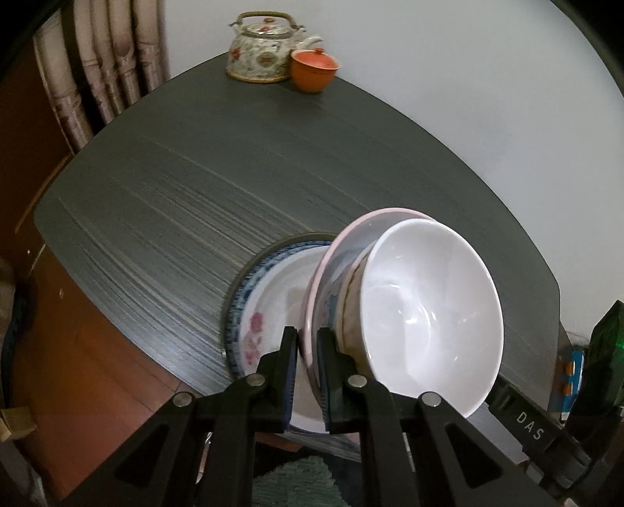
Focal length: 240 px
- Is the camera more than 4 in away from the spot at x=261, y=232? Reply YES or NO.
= YES
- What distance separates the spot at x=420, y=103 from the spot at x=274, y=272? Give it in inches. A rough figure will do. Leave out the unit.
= 18
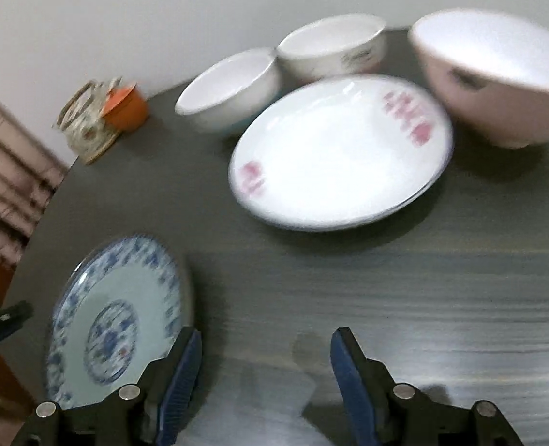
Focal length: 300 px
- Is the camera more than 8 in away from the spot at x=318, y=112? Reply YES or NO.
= YES
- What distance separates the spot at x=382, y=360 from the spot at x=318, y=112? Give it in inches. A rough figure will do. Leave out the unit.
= 8
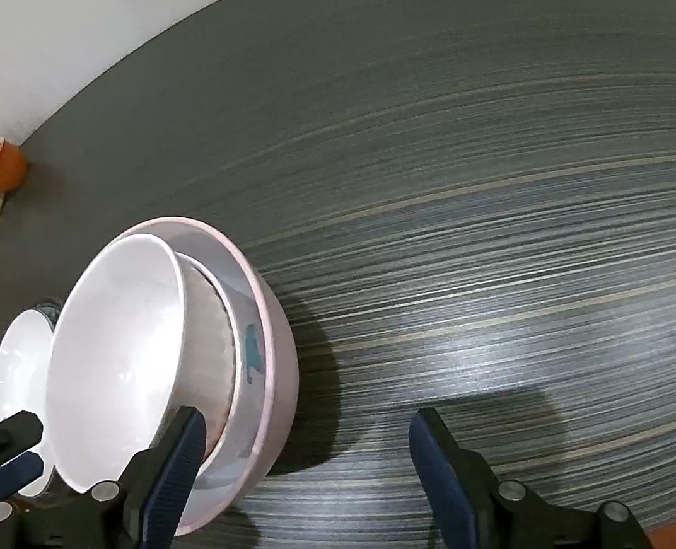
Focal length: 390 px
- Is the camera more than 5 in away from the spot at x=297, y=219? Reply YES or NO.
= YES
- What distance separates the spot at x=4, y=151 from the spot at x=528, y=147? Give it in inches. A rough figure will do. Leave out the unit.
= 24
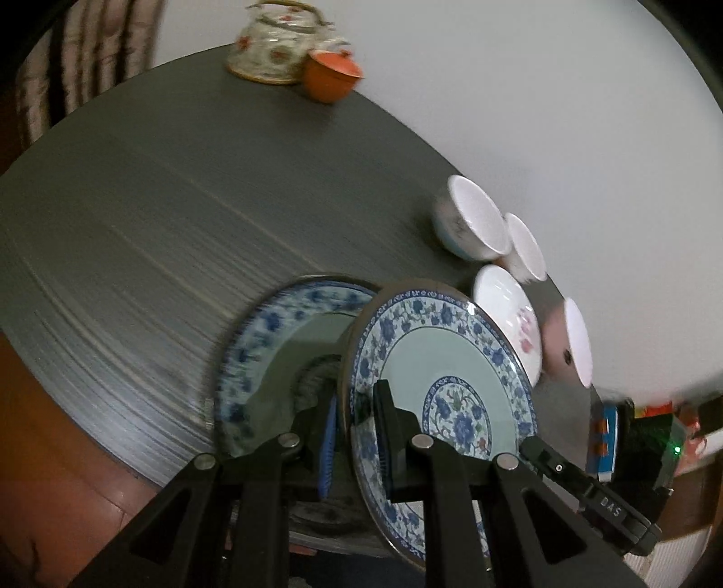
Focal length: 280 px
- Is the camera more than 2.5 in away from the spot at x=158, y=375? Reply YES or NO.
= YES
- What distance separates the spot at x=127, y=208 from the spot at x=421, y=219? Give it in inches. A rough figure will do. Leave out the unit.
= 13
